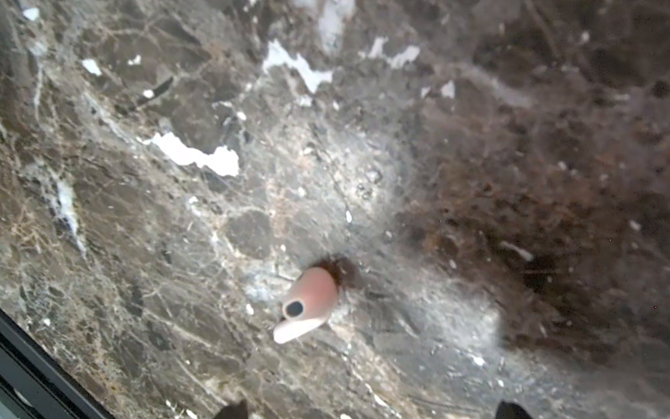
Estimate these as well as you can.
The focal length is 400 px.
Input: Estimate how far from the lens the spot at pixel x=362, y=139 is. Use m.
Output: 0.104 m
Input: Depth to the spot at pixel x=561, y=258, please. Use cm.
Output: 9.3 cm
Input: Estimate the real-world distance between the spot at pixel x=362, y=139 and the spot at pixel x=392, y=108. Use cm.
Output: 1.1 cm
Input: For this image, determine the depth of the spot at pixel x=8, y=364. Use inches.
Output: 8.6 in
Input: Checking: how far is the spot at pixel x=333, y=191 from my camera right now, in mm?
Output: 112 mm
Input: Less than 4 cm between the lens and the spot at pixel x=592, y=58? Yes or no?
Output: no
